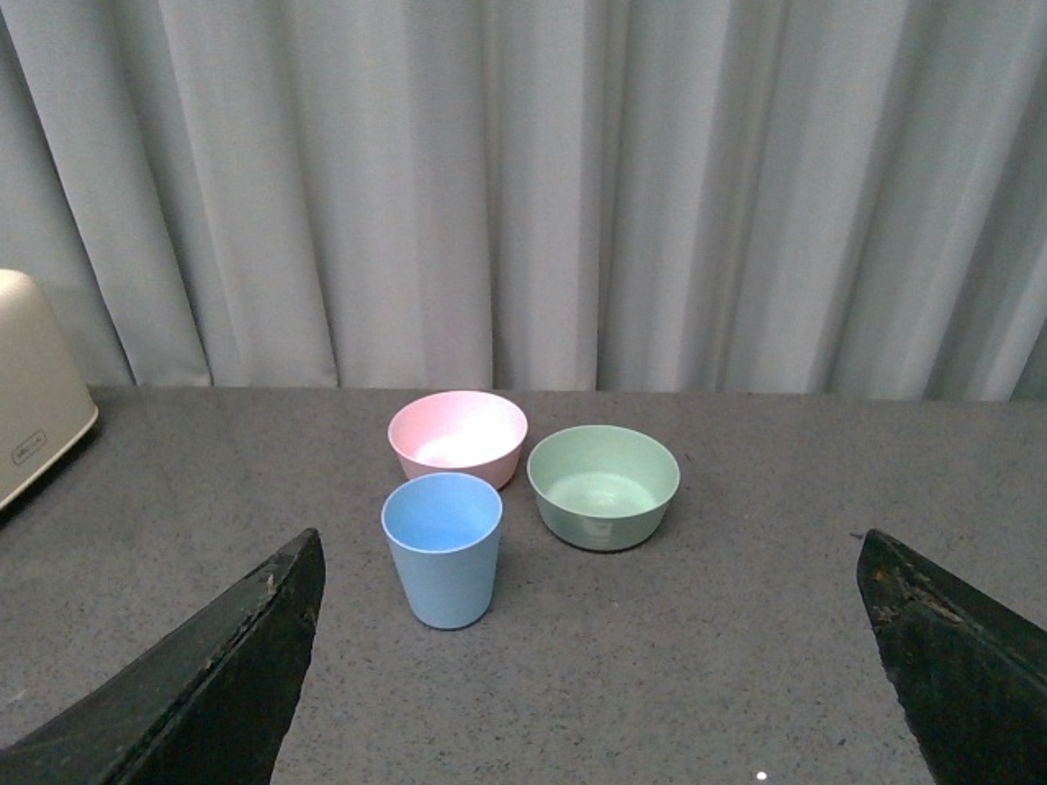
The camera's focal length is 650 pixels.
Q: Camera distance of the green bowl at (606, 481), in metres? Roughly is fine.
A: about 0.56 metres
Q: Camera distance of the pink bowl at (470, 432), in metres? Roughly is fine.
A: about 0.62 metres
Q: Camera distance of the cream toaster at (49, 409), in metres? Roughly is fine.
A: about 0.57 metres
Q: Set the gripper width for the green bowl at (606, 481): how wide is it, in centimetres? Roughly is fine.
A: about 11 centimetres
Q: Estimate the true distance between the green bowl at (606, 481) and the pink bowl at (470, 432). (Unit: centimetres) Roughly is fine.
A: about 14 centimetres
